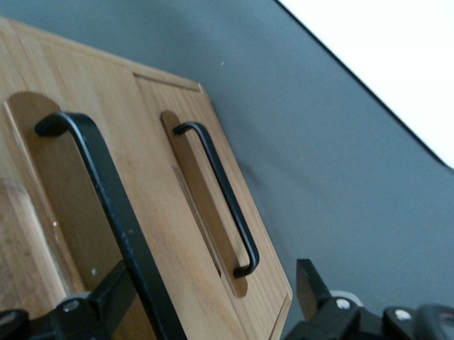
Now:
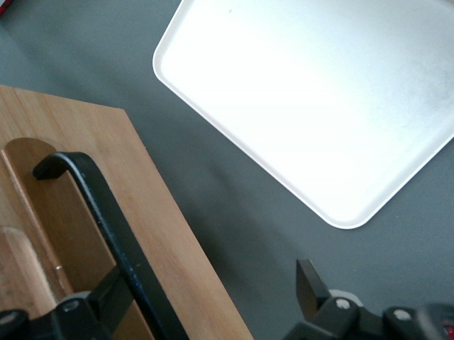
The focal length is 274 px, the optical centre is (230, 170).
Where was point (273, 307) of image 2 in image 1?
[349, 256]
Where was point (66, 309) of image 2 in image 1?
on the gripper
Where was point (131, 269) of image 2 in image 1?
on the gripper
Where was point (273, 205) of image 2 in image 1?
[374, 143]
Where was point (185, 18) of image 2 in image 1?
out of view
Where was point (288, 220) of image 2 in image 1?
[389, 162]
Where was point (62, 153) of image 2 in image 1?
moved
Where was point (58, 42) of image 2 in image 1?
out of view
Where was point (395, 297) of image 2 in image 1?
out of view
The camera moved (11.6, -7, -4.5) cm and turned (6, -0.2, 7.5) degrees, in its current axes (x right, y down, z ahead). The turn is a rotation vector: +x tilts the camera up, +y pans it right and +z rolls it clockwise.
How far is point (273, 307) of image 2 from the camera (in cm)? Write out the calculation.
In image 1: (349, 256)
Lens distortion: small
Without the rotation = (349, 256) rotated by (-6, 0.2, -7.5) degrees = (367, 272)
Disparity in x = 367 − 273 = 94 px
Pixels from centre = 367 − 230 = 137 px
Depth = (focal length × move right − pixels from centre × move ahead) ÷ disparity = (274 × 11.6 − 137 × (-4.5)) ÷ 94 = (3178.4 − (-616.5)) ÷ 94 = 3794.9 ÷ 94 = 40.4 cm
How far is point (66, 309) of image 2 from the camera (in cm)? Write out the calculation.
In image 1: it moves with the camera, so can't triangulate
Depth by eye ≈ 9.4 cm
